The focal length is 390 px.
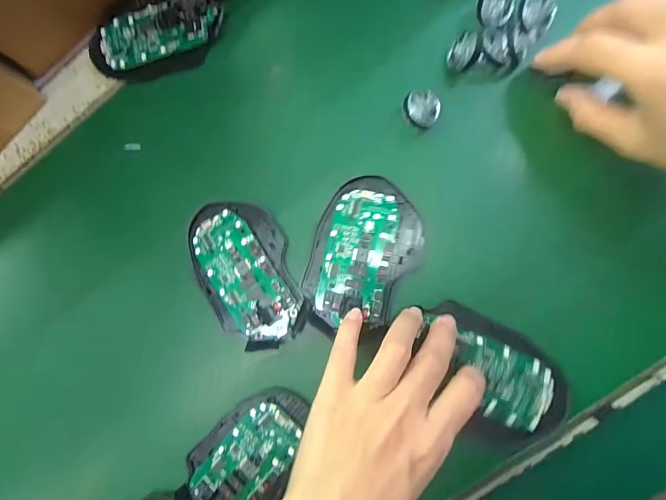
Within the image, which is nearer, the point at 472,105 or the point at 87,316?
the point at 472,105

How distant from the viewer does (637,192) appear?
276 mm

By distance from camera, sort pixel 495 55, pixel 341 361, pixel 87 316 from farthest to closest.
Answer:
pixel 87 316
pixel 495 55
pixel 341 361

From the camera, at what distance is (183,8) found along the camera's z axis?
290 millimetres

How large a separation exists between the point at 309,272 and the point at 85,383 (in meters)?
0.654

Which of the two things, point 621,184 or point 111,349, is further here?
point 111,349

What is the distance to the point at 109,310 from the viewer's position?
672 millimetres

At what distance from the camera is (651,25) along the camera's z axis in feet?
0.693

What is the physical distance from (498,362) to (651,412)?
98 millimetres

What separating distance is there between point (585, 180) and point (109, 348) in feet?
2.521

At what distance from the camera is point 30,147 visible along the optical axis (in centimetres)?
31.9

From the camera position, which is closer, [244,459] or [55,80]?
[244,459]

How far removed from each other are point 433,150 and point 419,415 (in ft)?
0.608

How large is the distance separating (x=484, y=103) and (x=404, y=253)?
0.399ft

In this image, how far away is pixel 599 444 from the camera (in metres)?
0.271

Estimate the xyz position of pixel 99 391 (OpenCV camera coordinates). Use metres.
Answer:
(-0.460, 0.280, 0.718)

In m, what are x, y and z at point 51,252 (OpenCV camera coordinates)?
(-0.406, 0.004, 0.520)

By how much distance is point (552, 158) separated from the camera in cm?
28.7

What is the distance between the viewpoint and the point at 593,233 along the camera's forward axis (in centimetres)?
29.3

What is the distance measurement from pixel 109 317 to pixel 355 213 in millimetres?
605

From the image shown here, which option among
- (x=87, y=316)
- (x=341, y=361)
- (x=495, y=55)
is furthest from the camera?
(x=87, y=316)

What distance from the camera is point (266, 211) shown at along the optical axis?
286 mm

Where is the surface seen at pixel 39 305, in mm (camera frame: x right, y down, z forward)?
(-448, 84, 547)
